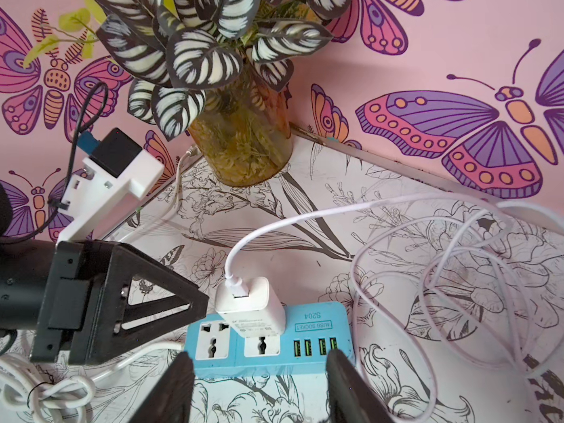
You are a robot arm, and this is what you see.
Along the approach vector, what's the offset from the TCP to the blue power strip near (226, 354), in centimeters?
10.7 centimeters.
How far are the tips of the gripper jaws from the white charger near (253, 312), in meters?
0.119 meters.
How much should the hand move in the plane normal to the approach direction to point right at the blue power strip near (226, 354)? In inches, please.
Left by 1.2 inches, down by 5.3 inches.
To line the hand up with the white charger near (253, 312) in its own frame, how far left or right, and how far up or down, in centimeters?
Left by 0.5 centimeters, down by 7.2 centimeters.
